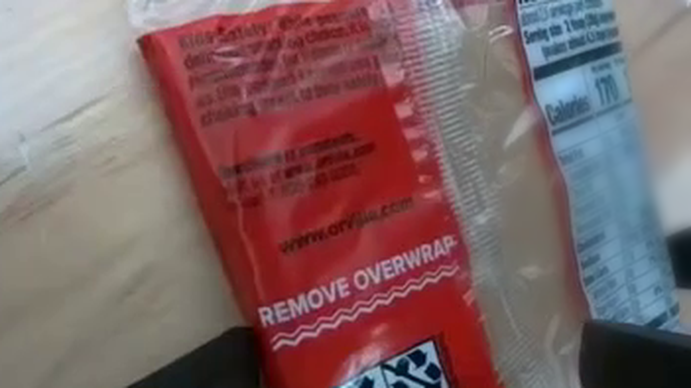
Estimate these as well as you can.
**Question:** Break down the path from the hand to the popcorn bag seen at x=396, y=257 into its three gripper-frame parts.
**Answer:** Head 3 mm left, 17 mm up and 2 mm forward.

